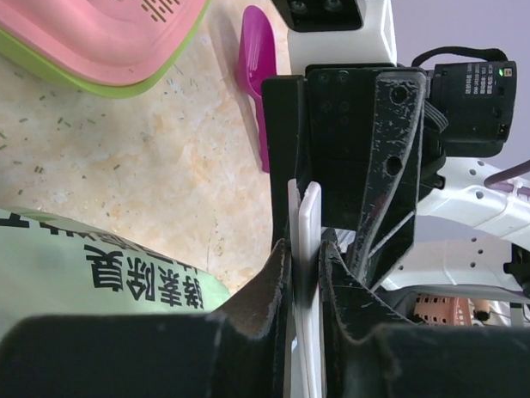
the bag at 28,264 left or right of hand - Left
